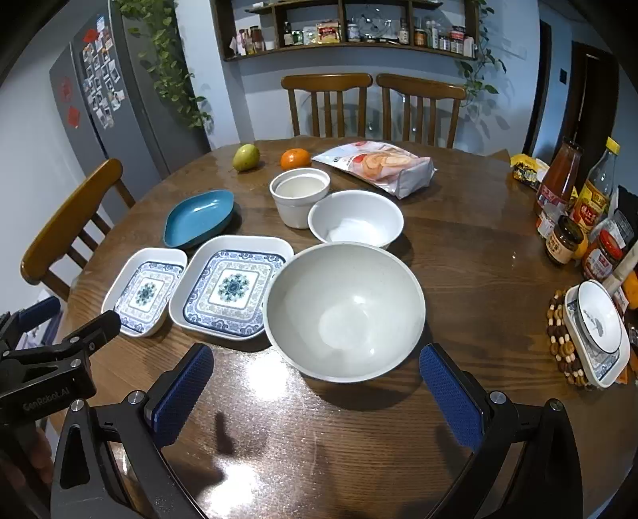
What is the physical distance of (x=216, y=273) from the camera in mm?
316

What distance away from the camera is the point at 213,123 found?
1.191 m

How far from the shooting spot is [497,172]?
451 mm

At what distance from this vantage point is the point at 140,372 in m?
0.229

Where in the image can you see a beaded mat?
(564,345)

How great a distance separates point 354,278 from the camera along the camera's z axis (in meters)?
0.259

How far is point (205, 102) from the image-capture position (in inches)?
42.24

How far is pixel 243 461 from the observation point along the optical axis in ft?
0.560

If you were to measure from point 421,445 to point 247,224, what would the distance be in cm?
37.6

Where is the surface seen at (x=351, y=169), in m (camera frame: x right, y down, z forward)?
(0.063, -0.189, 0.415)

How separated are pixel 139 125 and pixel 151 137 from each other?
107 mm

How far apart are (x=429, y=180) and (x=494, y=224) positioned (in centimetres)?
14.0

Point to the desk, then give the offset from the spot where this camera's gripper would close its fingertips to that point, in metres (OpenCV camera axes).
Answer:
(458, 255), offset (0.196, -0.061, 0.171)

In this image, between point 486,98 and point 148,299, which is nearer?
point 148,299

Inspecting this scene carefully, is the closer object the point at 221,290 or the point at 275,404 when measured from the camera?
the point at 275,404

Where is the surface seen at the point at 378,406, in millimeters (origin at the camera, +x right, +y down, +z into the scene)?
(57, 122, 198)

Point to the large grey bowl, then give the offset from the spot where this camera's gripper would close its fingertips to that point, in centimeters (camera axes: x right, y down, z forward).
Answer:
(345,309), offset (2.9, 0.2, 13.0)

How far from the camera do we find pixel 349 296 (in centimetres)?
26.2

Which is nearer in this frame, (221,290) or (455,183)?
(221,290)

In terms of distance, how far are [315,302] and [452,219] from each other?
0.265 m
